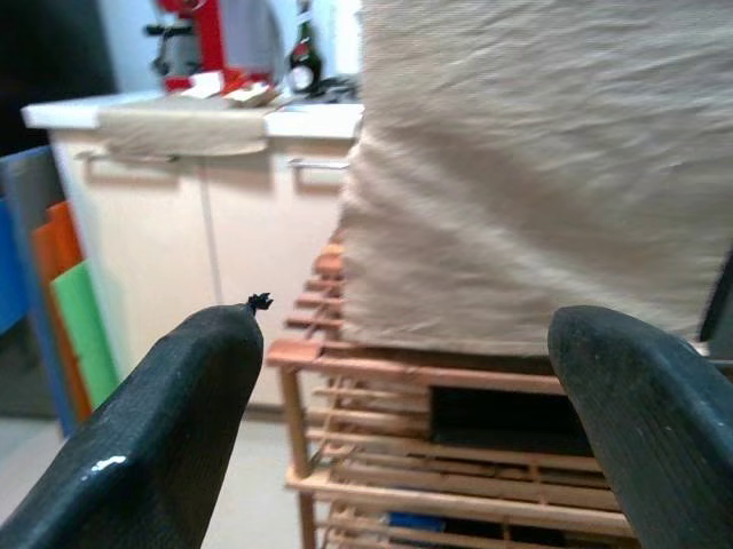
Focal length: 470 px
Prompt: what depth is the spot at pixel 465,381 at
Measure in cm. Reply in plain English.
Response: Seen from the camera, the spot at pixel 465,381 lies at a depth of 44.6 centimeters.

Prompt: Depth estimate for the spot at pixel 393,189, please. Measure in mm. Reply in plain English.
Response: The spot at pixel 393,189 is at a depth of 397 millimeters.

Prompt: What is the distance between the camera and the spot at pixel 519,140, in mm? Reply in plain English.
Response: From where the picture was taken, the spot at pixel 519,140 is about 362 millimeters away.

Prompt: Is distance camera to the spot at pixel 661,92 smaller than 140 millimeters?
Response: no

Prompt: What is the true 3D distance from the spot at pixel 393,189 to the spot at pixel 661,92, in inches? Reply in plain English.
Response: The distance separating the spot at pixel 393,189 and the spot at pixel 661,92 is roughly 8.2 inches.

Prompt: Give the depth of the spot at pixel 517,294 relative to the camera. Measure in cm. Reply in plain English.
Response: From the lens, the spot at pixel 517,294 is about 41.8 centimeters away.

